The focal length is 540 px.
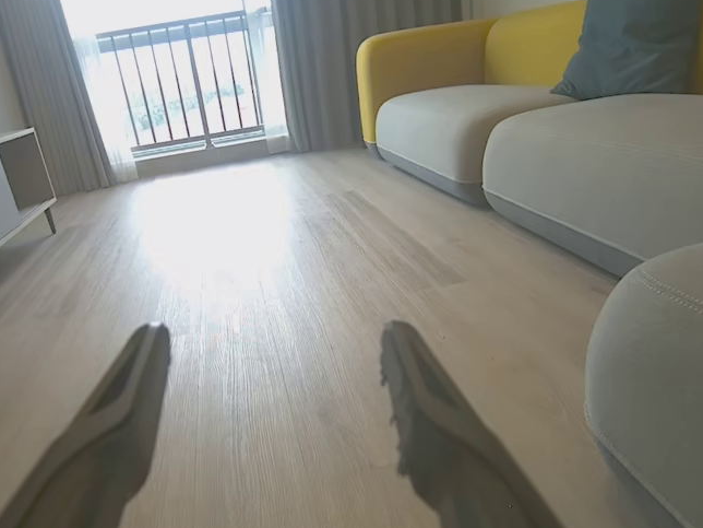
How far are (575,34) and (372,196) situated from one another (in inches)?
38.31

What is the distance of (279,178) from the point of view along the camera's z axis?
115.08 inches

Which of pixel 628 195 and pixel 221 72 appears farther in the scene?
pixel 221 72

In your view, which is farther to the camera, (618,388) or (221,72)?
(221,72)

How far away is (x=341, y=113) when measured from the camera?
367.0 cm

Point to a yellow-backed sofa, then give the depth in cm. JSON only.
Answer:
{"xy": [644, 137], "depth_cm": 120.7}

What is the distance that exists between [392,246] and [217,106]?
94.62 inches

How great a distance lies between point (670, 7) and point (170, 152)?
2876 millimetres

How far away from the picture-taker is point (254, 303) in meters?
1.470

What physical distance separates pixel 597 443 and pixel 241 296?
1.030 m

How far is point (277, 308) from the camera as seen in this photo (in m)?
1.414

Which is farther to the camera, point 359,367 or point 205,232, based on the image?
point 205,232

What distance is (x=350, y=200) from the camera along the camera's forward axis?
2.349m

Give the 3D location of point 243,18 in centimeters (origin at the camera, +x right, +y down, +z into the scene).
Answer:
(-71.6, -163.0, 351.3)

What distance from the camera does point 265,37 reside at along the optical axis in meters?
3.552

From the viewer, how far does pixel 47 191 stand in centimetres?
233.6

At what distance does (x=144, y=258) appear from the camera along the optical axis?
1.935 metres

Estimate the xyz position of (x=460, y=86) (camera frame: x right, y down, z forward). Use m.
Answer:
(0.496, -0.822, 2.572)

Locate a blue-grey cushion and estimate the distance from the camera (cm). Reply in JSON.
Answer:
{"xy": [639, 27], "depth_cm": 168.8}
